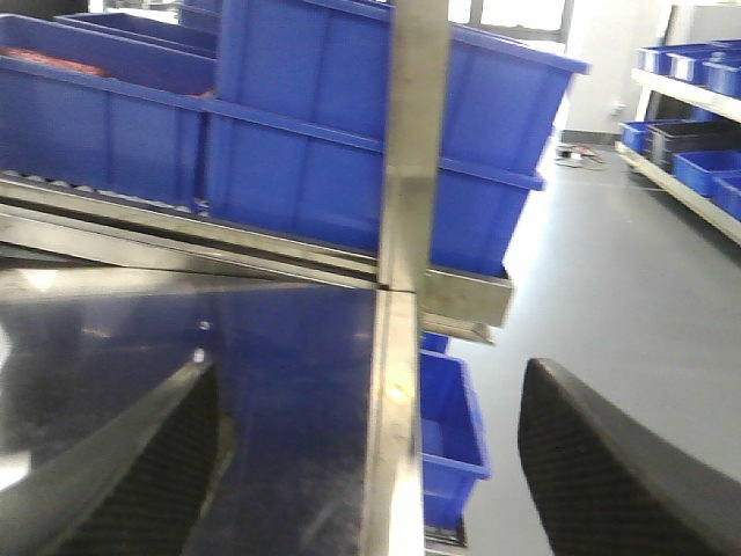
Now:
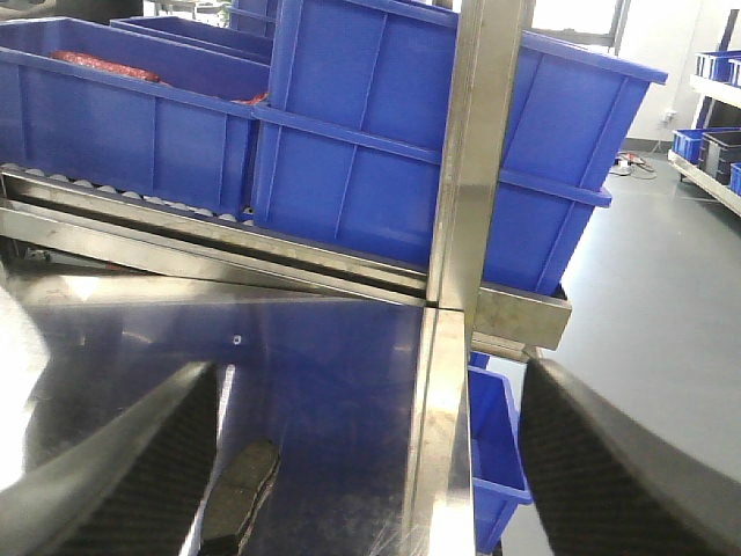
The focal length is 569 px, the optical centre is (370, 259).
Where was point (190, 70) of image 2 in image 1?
[140, 65]
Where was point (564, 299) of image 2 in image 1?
[507, 278]
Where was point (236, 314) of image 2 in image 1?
[196, 303]
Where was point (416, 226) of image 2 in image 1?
[366, 213]
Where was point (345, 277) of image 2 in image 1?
[300, 263]
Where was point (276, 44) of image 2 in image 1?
[223, 39]
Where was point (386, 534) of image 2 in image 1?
[339, 493]
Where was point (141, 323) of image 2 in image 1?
[102, 314]
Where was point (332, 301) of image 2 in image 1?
[289, 287]
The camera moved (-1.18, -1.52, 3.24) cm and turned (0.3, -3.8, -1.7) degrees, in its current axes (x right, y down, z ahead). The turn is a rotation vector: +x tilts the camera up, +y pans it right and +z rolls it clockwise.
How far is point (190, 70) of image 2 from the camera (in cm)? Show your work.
Match in image 1: (140, 65)
Lens distortion: small
With the camera's turn undone = (140, 65) rotated by (-0.3, 3.8, 1.7) degrees = (189, 67)
Disparity in y = 67 − 70 = -3 px, too small to triangulate
Estimated depth ≈ 105.2 cm
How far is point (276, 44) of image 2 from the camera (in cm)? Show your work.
Match in image 1: (223, 39)
Lens distortion: small
With the camera's turn undone = (223, 39) rotated by (-0.3, 3.8, 1.7) degrees = (269, 42)
Disparity in x = 269 − 276 = -7 px, too small to triangulate
Estimated depth ≈ 70.2 cm
